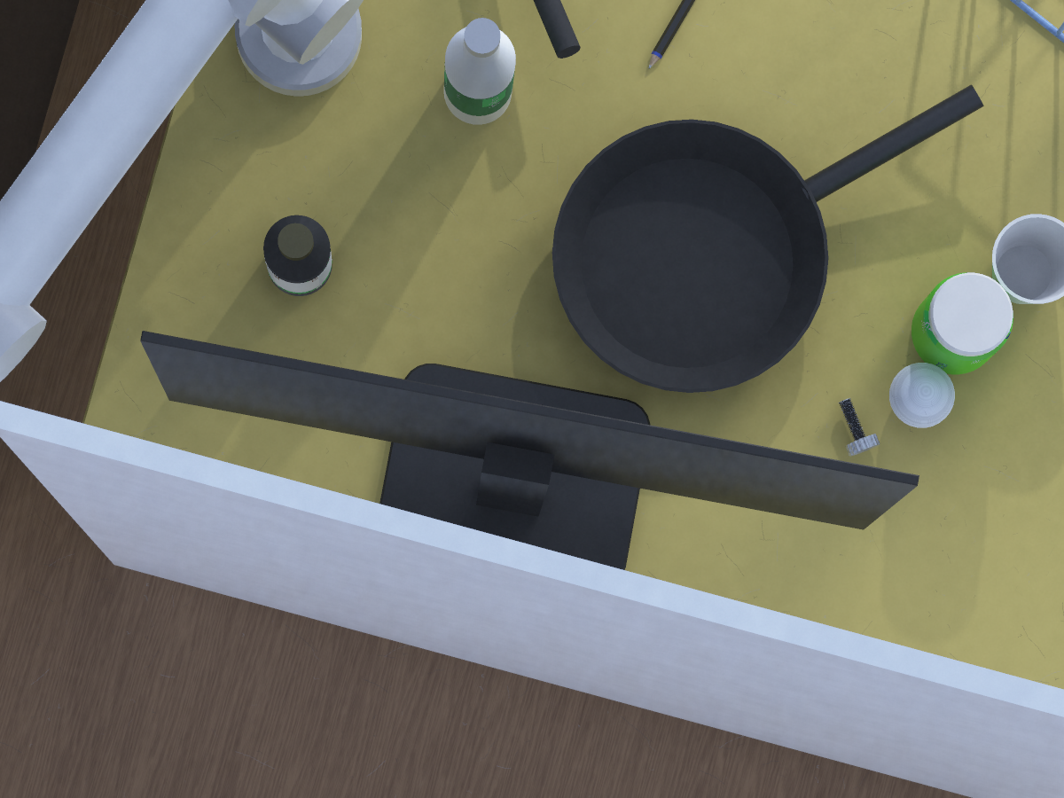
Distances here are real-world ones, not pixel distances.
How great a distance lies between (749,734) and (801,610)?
72.2 cm

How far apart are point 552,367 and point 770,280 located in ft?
0.677

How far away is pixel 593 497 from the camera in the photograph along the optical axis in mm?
3507

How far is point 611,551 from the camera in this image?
3.502m

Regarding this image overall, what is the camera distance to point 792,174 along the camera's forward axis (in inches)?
138.40

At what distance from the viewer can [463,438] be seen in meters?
3.258

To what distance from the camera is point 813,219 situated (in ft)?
11.530

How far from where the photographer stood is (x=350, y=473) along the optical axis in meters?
3.514

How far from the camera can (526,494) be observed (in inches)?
131.44

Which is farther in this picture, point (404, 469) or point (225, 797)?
point (225, 797)

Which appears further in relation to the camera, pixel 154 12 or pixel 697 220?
pixel 697 220

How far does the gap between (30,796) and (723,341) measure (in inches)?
42.77

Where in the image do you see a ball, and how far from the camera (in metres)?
[921,395], 3.480 metres

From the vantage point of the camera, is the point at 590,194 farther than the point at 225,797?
No

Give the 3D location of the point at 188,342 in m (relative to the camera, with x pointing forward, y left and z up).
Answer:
(3.016, 0.257, 0.042)

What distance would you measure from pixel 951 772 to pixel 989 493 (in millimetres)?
512

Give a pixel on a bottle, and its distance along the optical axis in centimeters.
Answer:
(298,255), 340.8 centimeters

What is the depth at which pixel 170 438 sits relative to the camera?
351.3 centimetres

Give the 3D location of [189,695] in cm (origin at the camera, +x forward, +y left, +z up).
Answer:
(424.6, 36.0, -31.2)
